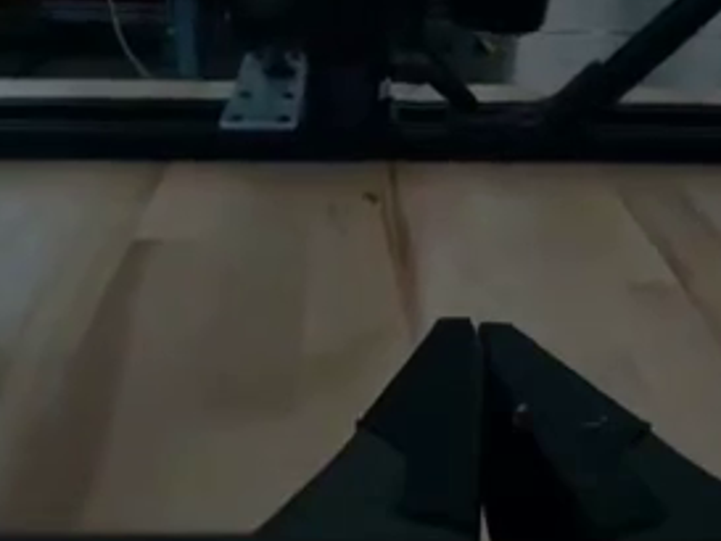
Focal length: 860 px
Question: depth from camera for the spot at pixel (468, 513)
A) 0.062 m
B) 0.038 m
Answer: A

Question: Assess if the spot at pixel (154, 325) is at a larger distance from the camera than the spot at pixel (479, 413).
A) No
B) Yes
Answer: B

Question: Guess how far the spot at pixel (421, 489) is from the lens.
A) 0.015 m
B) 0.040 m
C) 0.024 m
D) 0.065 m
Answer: D

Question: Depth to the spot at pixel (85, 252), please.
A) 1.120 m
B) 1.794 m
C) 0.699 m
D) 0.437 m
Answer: D

